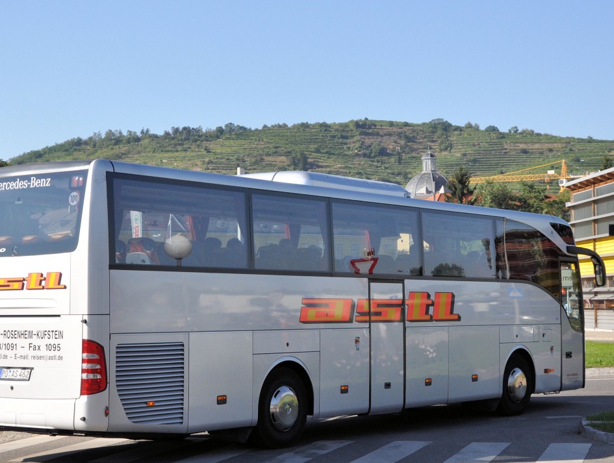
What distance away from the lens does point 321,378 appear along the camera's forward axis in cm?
1259

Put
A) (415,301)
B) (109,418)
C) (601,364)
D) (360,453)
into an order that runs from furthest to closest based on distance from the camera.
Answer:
1. (601,364)
2. (415,301)
3. (360,453)
4. (109,418)

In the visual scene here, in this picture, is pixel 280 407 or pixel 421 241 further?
pixel 421 241

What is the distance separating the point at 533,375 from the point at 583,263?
163 ft

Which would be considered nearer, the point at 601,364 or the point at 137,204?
the point at 137,204

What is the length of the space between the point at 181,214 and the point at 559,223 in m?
9.65

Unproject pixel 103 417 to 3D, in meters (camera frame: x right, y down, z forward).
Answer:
(-2.04, 1.86, 9.82)

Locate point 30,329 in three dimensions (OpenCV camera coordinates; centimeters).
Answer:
(-289, 103, 1023)

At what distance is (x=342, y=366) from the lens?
42.4 feet

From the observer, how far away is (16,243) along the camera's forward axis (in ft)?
34.4

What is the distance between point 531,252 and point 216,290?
775cm

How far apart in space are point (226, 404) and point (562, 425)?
570cm

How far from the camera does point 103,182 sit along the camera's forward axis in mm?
10169

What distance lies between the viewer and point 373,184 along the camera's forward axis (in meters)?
14.5

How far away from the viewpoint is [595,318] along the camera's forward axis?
59422 mm

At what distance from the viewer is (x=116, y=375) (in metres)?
10.0

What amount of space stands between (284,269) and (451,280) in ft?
12.7

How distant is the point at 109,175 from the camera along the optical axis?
33.6 ft

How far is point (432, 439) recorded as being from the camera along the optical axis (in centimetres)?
1297

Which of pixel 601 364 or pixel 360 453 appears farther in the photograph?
pixel 601 364

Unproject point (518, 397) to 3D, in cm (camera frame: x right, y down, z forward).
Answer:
(355, 280, 1656)

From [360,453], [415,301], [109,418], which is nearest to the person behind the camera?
[109,418]

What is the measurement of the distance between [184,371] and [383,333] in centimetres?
382
